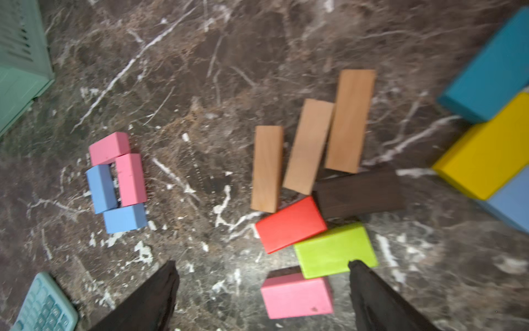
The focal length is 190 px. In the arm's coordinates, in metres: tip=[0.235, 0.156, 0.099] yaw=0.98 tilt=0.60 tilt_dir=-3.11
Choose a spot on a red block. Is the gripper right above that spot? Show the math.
Red block: pixel (296, 223)
Spot straight below the gripper: (294, 228)
Gap right in the picture ≈ 0.002 m
Gap up in the picture ≈ 0.004 m
Picture right, in the arm's axes = (cos(yaw), sin(yaw)) = (cos(0.98), sin(0.98)) = (0.557, 0.830)
Picture up, in the arm's axes = (-sin(yaw), cos(yaw)) = (-0.830, 0.557)
Move = gap right × picture right + gap up × picture up = 0.002 × (0.557, 0.830) + 0.004 × (-0.830, 0.557) = (-0.002, 0.004) m
Goal = tip + move = (0.235, 0.156) + (-0.002, 0.004) = (0.233, 0.160) m
Distance to move = √((-0.002)² + 0.004²) = 0.004 m
Lined up (within 0.02 m)? 0.004 < 0.02, so yes
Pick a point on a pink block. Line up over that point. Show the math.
Pink block: pixel (294, 297)
Spot straight below the gripper: (294, 228)
Gap right in the picture ≈ 0.000 m
Gap up in the picture ≈ -0.059 m
Picture right, in the arm's axes = (cos(yaw), sin(yaw)) = (cos(0.98), sin(0.98)) = (0.557, 0.830)
Picture up, in the arm's axes = (-sin(yaw), cos(yaw)) = (-0.830, 0.557)
Move = gap right × picture right + gap up × picture up = 0.000 × (0.557, 0.830) + (-0.059) × (-0.830, 0.557) = (0.049, -0.033) m
Goal = tip + move = (0.235, 0.156) + (0.049, -0.033) = (0.284, 0.123) m
Distance to move = √(0.049² + (-0.033)²) = 0.059 m
Lined up already (within 0.02 m)? 0.059 ≥ 0.02, so no
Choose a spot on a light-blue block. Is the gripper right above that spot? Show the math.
Light-blue block: pixel (98, 174)
Spot straight below the gripper: (294, 228)
Gap right in the picture ≈ -0.271 m
Gap up in the picture ≈ 0.040 m
Picture right, in the arm's axes = (cos(yaw), sin(yaw)) = (cos(0.98), sin(0.98)) = (0.557, 0.830)
Picture up, in the arm's axes = (-sin(yaw), cos(yaw)) = (-0.830, 0.557)
Move = gap right × picture right + gap up × picture up = -0.271 × (0.557, 0.830) + 0.040 × (-0.830, 0.557) = (-0.184, -0.203) m
Goal = tip + move = (0.235, 0.156) + (-0.184, -0.203) = (0.051, -0.047) m
Distance to move = √((-0.184)² + (-0.203)²) = 0.274 m
Lined up (within 0.02 m)? 0.274 ≥ 0.02, so no
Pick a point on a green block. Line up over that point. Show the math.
Green block: pixel (326, 253)
Spot straight below the gripper: (294, 228)
Gap right in the picture ≈ 0.027 m
Gap up in the picture ≈ -0.017 m
Picture right, in the arm's axes = (cos(yaw), sin(yaw)) = (cos(0.98), sin(0.98)) = (0.557, 0.830)
Picture up, in the arm's axes = (-sin(yaw), cos(yaw)) = (-0.830, 0.557)
Move = gap right × picture right + gap up × picture up = 0.027 × (0.557, 0.830) + (-0.017) × (-0.830, 0.557) = (0.029, 0.013) m
Goal = tip + move = (0.235, 0.156) + (0.029, 0.013) = (0.264, 0.169) m
Distance to move = √(0.029² + 0.013²) = 0.032 m
Lined up already (within 0.02 m)? 0.032 ≥ 0.02, so no
